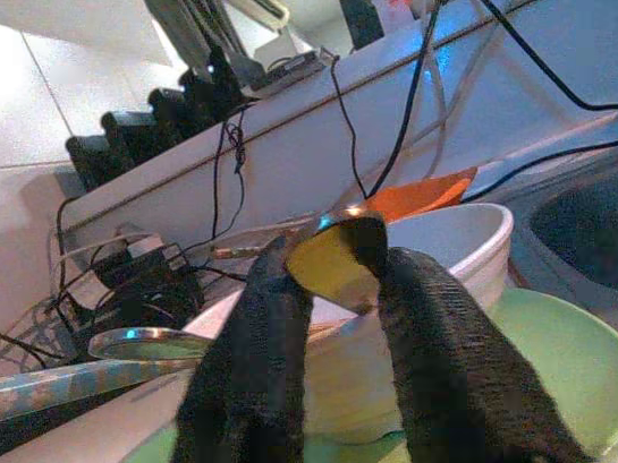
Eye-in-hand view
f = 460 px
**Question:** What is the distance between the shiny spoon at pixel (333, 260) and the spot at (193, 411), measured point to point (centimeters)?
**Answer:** 3.9cm

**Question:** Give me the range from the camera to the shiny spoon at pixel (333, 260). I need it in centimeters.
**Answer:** 9.0cm

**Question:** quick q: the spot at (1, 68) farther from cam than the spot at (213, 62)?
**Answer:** yes

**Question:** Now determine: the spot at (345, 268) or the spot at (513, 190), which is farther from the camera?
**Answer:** the spot at (513, 190)

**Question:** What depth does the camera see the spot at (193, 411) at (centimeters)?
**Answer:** 6.3cm

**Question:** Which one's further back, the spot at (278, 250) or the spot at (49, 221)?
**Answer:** the spot at (49, 221)

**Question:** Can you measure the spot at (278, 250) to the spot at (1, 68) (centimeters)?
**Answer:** 91.4cm

